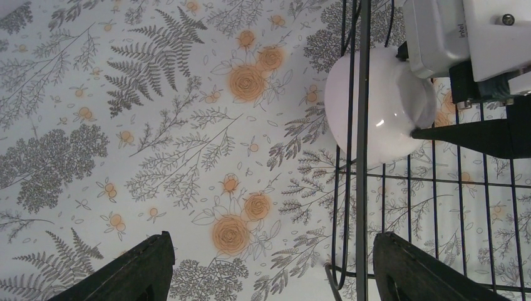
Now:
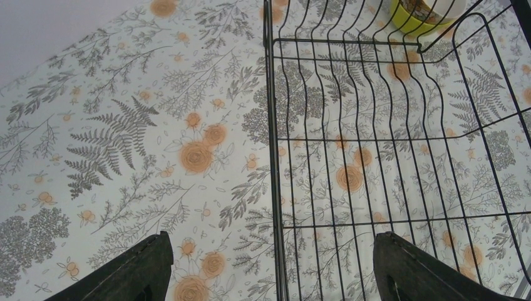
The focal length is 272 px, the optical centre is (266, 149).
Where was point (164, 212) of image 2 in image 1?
[206, 142]
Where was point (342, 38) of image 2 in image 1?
out of view
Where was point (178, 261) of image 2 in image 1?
[218, 197]
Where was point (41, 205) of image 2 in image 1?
[81, 120]
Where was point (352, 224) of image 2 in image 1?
[431, 181]
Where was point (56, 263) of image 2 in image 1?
[95, 182]
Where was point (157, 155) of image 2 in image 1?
[202, 77]
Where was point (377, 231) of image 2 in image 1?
[461, 195]
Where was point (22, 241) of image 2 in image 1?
[63, 155]
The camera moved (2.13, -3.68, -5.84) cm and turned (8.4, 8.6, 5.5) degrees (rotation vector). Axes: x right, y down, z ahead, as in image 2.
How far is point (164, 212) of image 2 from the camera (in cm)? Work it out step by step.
In image 1: (206, 142)
Lens distortion: small
Corrected for the turn = (206, 142) rotated by (-8.4, -8.6, -5.5) degrees = (162, 191)
Parallax in y = 191 - 212 = -21 px
Pixels from centre = 191 - 149 = 42 px
Depth = (focal length × move down - pixels from centre × move ahead) / parallax = (272 × (-3.68) - 42 × (-5.84)) / (-21) = (-1000.96 - (-245.28)) / (-21) = -755.68 / (-21) = 36.0 cm
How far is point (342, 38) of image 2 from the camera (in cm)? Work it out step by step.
In image 1: out of view, so can't triangulate
Estimated depth ≈ 46.7 cm
